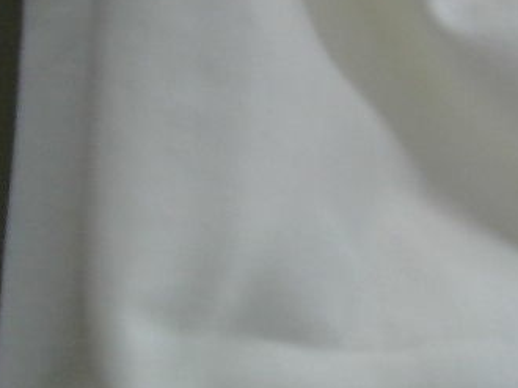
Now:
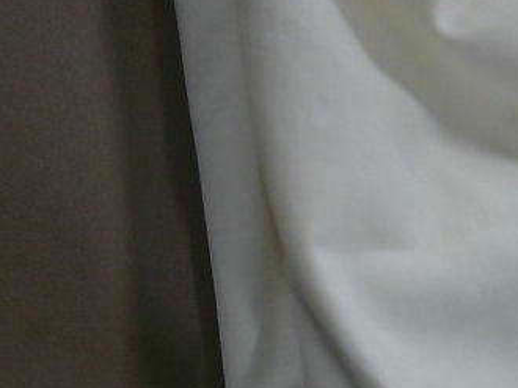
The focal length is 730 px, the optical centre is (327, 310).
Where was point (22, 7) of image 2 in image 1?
out of view
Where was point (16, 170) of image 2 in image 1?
out of view
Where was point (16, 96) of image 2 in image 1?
out of view
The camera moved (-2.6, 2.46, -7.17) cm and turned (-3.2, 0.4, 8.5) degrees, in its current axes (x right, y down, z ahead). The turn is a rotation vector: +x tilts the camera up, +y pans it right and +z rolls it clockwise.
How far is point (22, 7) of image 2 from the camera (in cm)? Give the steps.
Match in image 1: out of view, so can't triangulate
Depth by eye ≈ 16.3 cm
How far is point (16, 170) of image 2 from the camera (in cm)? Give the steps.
Match in image 1: out of view, so can't triangulate
Depth by eye ≈ 16.6 cm
